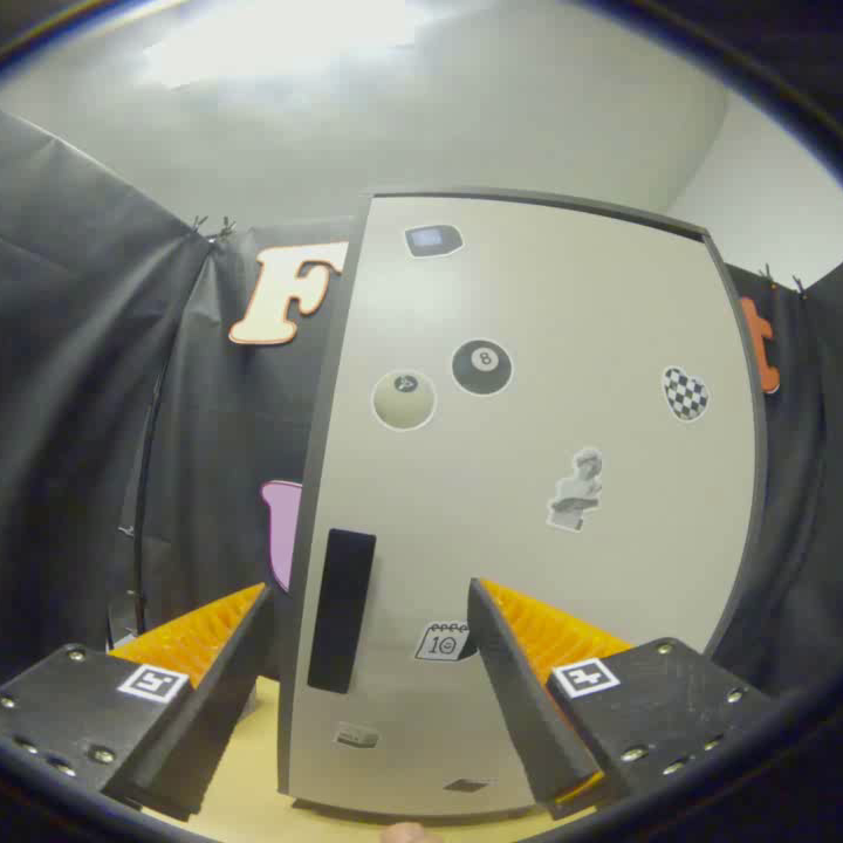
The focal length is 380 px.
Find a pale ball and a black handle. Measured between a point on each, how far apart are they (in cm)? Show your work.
Pale ball: pixel (403, 399), depth ≈ 25.4 cm
Black handle: pixel (341, 610), depth ≈ 22.9 cm
Gap in the image plane ≈ 16.5 cm
Depth gap = 25.4 - 22.9 = 2.5 cm
Total distance = √(gap in the image plane² + depth gap²) = √(16.5² + 2.5²) = 16.7 cm
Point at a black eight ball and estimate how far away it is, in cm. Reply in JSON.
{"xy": [481, 367], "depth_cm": 24.7}
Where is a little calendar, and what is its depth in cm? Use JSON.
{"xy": [445, 641], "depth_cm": 21.6}
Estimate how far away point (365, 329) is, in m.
0.269
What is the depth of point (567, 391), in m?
0.232
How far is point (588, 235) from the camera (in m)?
0.245
